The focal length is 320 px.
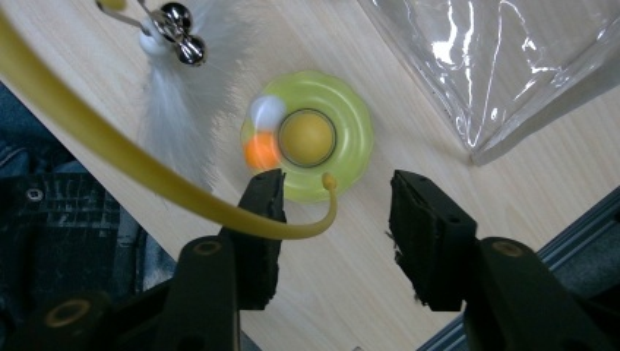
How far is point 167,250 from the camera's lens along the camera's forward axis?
259mm

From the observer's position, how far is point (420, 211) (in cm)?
8.2

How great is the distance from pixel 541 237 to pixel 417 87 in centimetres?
18.8

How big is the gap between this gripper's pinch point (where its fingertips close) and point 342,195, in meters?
0.157

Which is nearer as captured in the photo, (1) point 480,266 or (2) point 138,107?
(1) point 480,266

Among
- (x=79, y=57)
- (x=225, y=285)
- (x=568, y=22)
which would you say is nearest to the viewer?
(x=225, y=285)

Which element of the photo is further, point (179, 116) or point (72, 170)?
point (72, 170)

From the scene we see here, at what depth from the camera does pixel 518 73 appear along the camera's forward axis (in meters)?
0.270

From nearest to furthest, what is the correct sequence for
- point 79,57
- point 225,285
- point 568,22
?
point 225,285 < point 79,57 < point 568,22

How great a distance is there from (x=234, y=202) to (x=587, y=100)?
22.6cm

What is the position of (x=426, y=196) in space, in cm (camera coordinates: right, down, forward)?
(3.1, 0.6, 8.5)

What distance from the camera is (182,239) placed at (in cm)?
25.8

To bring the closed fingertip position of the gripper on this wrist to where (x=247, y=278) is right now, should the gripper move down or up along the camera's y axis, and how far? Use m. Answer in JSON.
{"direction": "down", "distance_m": 0.018}

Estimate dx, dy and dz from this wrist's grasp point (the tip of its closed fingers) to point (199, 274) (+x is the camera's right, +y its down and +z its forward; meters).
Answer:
(-0.031, 0.013, -0.049)

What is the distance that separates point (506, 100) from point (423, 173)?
0.096 metres

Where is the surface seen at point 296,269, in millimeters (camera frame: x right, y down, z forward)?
(-11, 81, 273)

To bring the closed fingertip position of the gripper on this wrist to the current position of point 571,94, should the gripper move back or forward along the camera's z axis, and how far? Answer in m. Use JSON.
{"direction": "forward", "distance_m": 0.034}

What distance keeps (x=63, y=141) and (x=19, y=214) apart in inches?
2.85

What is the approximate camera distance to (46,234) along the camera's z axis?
251 mm

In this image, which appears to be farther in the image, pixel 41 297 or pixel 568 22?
pixel 568 22

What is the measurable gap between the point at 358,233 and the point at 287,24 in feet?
0.589

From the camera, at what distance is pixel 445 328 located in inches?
11.90

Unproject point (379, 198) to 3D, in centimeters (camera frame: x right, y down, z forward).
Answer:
(6.0, 2.0, 27.2)

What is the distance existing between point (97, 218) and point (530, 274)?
11.54 inches

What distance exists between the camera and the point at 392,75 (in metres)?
0.259

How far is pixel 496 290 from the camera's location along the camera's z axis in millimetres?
58

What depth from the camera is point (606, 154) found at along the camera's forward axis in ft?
0.962
